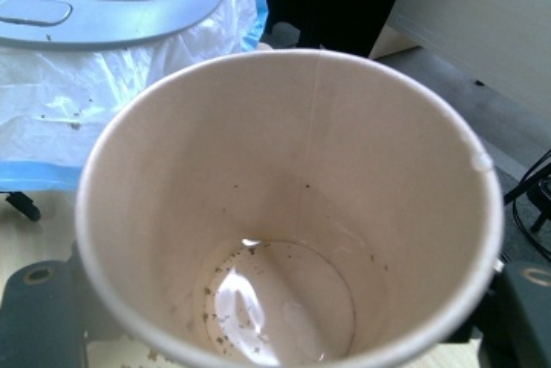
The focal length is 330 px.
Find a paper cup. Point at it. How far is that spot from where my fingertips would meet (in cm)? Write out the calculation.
Where the fingertips would meet: pixel (259, 202), depth ≈ 11.2 cm
Paper cup: pixel (293, 190), depth ≈ 16.0 cm
Forward = object depth - fingertip depth = 16.0 - 11.2 = 4.8 cm
Right of the fingertips ≈ 2.0 cm
Down from the fingertips ≈ -0.3 cm
Straight-line distance = √(forward² + right² + down²) = √(4.8² + 2.0² + (-0.3)²) = 5.2 cm
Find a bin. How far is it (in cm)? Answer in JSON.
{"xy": [78, 23], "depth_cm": 17.8}
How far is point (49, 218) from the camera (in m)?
0.389
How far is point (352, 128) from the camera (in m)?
0.111
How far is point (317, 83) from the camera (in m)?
0.107
